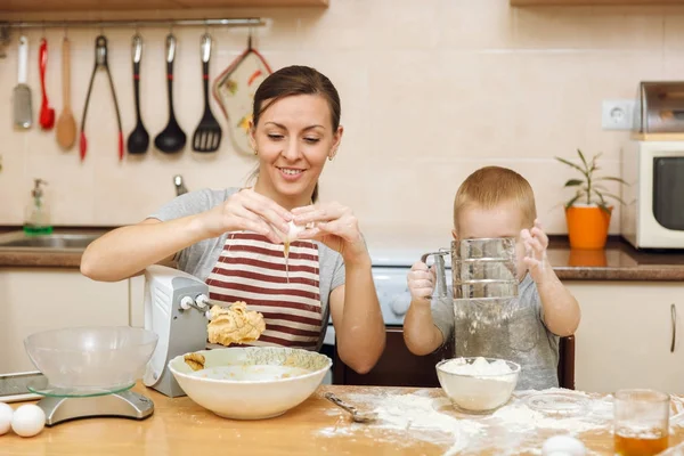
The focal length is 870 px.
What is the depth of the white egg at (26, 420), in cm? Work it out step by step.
Edges: (11, 420), (45, 420)
Actual size ~ 4.8 cm
Apparent size = 45 - 11 = 34 px
Distance from the camera = focal length * actual size / apparent size = 870 * 4.8 / 34 = 122.8 cm
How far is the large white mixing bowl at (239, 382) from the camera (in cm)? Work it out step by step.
Edges: (168, 366), (330, 366)
Actual size ~ 23.7 cm
Apparent size = 330 - 168 = 162 px
Distance from the camera = focal length * actual size / apparent size = 870 * 23.7 / 162 = 127.3 cm
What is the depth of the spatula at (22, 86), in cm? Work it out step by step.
Edges: (23, 35), (22, 130)
Actual size ~ 32.3 cm
Apparent size = sqrt((23 - 22)**2 + (130 - 35)**2) = 95 px
Distance from the camera = focal length * actual size / apparent size = 870 * 32.3 / 95 = 295.8 cm
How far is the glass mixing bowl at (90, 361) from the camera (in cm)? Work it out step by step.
Edges: (24, 346), (157, 342)
Actual size ~ 19.5 cm
Apparent size = sqrt((157 - 24)**2 + (346 - 342)**2) = 133 px
Distance from the camera = focal length * actual size / apparent size = 870 * 19.5 / 133 = 127.6 cm
